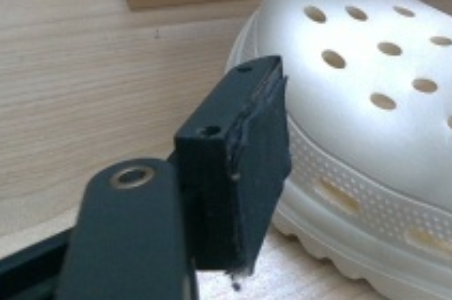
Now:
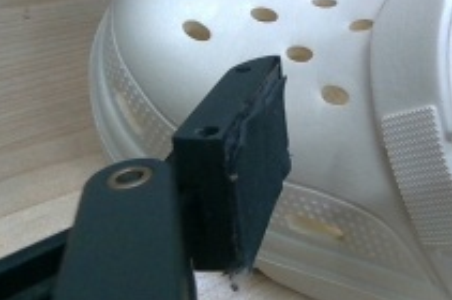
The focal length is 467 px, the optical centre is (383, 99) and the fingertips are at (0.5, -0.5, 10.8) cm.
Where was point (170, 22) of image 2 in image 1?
[311, 50]
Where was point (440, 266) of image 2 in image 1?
out of view
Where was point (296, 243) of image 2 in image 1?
[410, 256]
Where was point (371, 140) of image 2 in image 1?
out of view
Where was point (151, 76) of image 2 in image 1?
[295, 95]
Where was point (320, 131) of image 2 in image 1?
[447, 155]
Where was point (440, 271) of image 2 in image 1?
out of view
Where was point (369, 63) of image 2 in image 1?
out of view
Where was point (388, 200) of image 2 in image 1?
out of view
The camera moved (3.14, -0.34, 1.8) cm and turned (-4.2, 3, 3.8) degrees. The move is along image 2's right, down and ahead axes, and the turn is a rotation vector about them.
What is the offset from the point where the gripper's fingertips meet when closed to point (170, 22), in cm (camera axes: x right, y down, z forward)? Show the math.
Match in image 1: (311, 50)
Lens distortion: small
Corrected for the turn = (311, 50) rotated by (4.2, -3, -3.8) degrees = (281, 20)
Disparity in x = 281 - 170 = 111 px
Pixels from centre = 281 - 383 = -102 px
Depth = (focal length * move right - pixels from centre * move ahead) / disparity = (467 * 3.14 - (-102) * 1.8) / 111 = (1466.38 - (-183.6)) / 111 = 1649.98 / 111 = 14.9 cm
Right of the camera = (x - centre x) * depth / focal length = (170 - 383) * 14.9 / 467 = -6.8 cm
Down from the camera = (y - centre y) * depth / focal length = (22 - 99) * 14.9 / 467 = -2.5 cm
Offset = (right, down, depth) - fingertips = (-6.8, -2.5, 14.9) - (0.5, -0.5, 10.8) = (-7.3, -2.0, 4.1) cm
Would closing now pinch that exact spot? no
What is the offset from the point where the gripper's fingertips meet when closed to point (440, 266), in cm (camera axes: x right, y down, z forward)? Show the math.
Match in image 1: out of view, so can't triangulate
Depth: about 12.9 cm
Right of the camera = (x - centre x) * depth / focal length = (440 - 383) * 12.9 / 467 = 1.6 cm
Down from the camera = (y - centre y) * depth / focal length = (266 - 99) * 12.9 / 467 = 4.6 cm
Offset = (right, down, depth) - fingertips = (1.6, 4.6, 12.9) - (0.5, -0.5, 10.8) = (1.1, 5.1, 2.1) cm
Would closing now pinch that exact spot? no
